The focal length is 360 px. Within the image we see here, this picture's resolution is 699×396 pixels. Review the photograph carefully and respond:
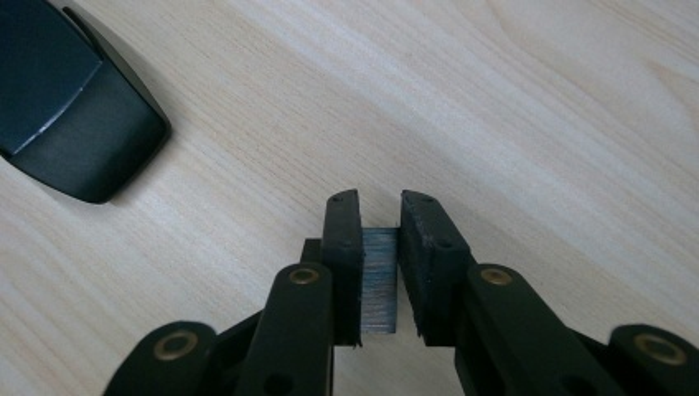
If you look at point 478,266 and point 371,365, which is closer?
point 478,266

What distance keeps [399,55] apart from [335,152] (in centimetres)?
4.3

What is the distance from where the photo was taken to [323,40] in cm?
13.2

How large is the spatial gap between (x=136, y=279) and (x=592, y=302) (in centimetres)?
15.7

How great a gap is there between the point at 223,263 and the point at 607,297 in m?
0.130

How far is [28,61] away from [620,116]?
0.203m

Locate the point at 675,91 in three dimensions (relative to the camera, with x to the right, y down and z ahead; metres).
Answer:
(0.113, -0.037, 0.123)

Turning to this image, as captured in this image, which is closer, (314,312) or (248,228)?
(314,312)

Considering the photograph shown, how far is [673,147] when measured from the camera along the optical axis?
0.397ft

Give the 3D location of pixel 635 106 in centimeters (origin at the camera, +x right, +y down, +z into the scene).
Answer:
(9.9, -3.2, 12.3)

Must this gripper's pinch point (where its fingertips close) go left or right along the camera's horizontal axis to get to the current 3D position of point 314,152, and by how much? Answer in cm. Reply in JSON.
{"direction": "left", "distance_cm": 2.1}

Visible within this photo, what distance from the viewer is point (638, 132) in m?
0.122

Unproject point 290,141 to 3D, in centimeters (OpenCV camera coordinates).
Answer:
(-2.1, -2.0, 12.9)

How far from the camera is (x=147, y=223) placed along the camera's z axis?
5.07 inches

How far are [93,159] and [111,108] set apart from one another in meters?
0.018

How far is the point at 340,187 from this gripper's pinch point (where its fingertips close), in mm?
21

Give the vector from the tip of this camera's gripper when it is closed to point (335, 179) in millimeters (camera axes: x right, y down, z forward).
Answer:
(-14, -13, 14)

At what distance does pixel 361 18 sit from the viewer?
13.2 centimetres

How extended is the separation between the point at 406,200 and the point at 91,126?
0.349ft

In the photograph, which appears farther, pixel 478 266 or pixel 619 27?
pixel 619 27

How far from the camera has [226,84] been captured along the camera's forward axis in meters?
0.133

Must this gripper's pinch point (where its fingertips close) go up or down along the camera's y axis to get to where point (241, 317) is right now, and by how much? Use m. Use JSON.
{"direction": "down", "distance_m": 0.035}

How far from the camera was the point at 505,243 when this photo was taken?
4.76 inches

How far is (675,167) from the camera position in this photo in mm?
120

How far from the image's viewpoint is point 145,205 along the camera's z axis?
0.129 m
